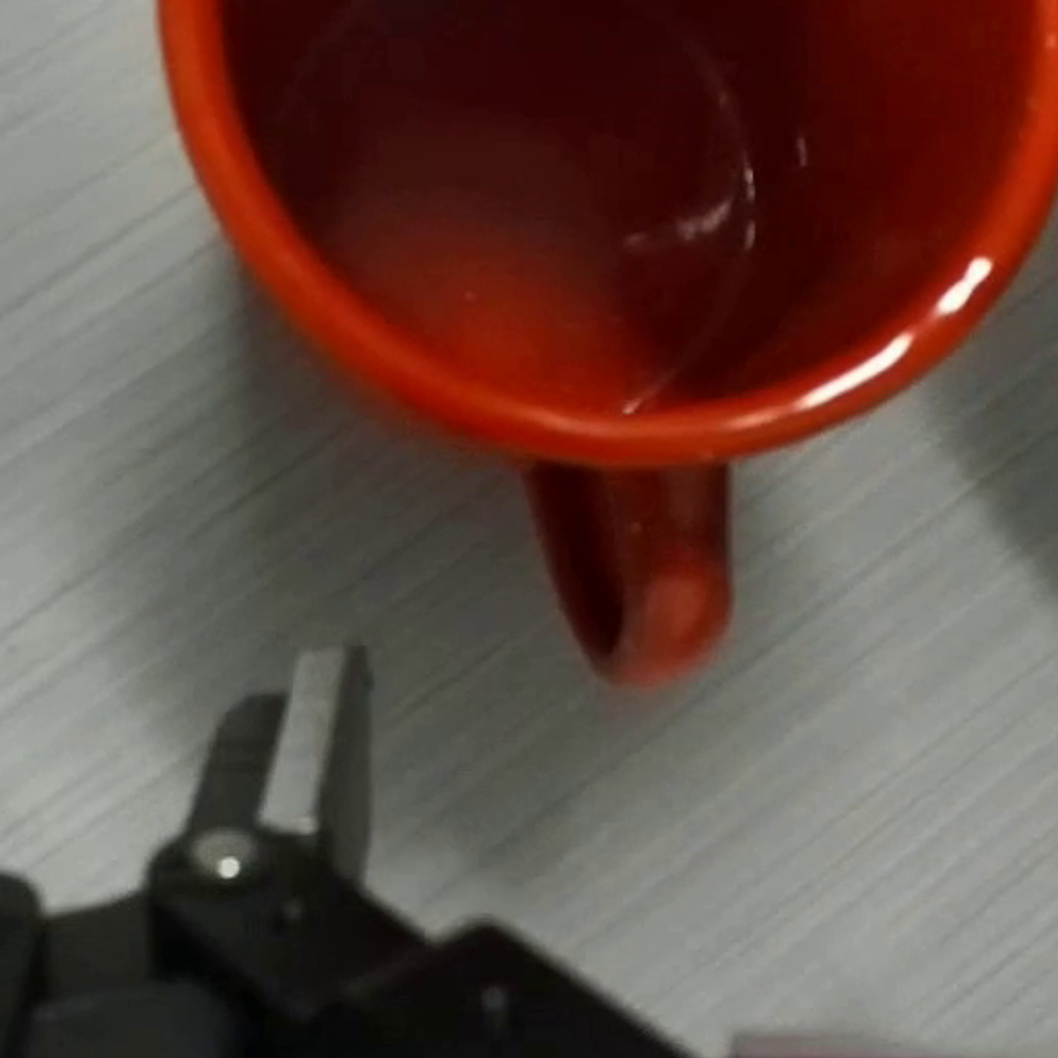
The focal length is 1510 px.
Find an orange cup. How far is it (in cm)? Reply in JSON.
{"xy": [491, 180], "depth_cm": 22.0}
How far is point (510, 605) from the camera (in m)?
0.224
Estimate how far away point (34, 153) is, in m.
0.215
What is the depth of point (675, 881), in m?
0.227
